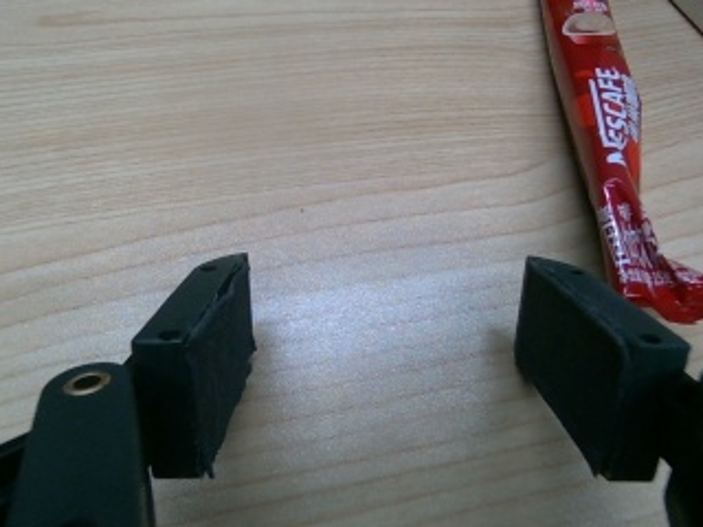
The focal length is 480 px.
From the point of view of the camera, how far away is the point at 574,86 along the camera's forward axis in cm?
13.6

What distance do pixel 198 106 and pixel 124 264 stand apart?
0.187ft

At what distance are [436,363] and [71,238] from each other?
0.315ft

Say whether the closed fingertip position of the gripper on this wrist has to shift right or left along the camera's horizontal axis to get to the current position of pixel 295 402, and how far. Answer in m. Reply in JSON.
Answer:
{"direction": "left", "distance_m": 0.020}

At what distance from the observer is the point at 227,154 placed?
0.444 ft

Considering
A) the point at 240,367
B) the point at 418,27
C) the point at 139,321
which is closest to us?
the point at 240,367

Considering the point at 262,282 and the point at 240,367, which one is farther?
the point at 262,282

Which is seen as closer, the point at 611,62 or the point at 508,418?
the point at 508,418

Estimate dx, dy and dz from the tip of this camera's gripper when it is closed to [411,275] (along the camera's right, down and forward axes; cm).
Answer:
(0.7, -0.3, 0.6)

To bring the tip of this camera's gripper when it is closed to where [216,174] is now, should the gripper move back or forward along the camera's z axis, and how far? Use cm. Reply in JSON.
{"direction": "forward", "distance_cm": 1.9}

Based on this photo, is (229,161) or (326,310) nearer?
(326,310)

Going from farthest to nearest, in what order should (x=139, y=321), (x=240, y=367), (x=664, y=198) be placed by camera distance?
(x=664, y=198) > (x=139, y=321) > (x=240, y=367)

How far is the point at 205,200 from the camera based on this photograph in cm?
12.7

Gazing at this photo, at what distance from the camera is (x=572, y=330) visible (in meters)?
0.07

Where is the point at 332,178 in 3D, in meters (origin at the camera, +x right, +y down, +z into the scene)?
(-0.005, -0.023, 0.132)

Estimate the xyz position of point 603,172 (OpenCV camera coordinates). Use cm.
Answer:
(6.2, -2.3, 11.9)

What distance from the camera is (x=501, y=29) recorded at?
16.8 cm

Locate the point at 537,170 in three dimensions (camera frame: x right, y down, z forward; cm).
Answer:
(5.3, -2.7, 13.7)

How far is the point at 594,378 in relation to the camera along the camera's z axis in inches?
2.73

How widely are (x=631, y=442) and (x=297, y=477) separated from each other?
0.06m

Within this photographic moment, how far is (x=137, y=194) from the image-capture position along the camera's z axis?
0.417 ft

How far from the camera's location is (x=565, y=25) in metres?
0.15

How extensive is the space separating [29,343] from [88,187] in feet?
0.15

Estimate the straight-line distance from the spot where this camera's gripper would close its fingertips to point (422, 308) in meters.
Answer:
0.01

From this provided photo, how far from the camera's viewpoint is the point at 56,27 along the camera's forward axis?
0.16 meters
